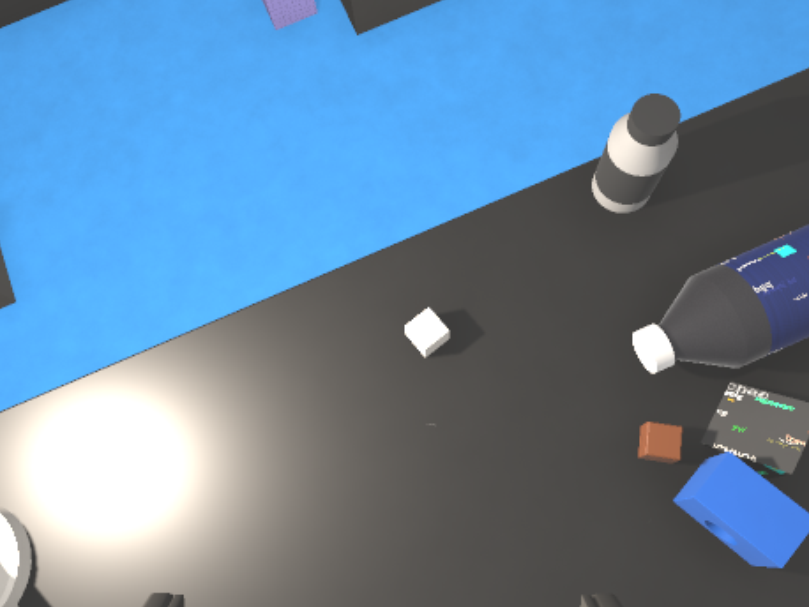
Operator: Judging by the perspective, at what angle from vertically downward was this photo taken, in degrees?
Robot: About 18 deg
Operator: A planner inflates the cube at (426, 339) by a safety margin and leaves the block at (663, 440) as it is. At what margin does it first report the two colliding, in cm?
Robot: About 14 centimetres
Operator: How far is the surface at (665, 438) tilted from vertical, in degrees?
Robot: About 90 deg
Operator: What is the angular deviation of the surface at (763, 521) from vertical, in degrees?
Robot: About 90 deg
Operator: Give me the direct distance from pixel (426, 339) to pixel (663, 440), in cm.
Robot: About 17 centimetres
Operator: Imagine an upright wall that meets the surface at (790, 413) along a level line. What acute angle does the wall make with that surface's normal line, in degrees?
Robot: About 38 deg
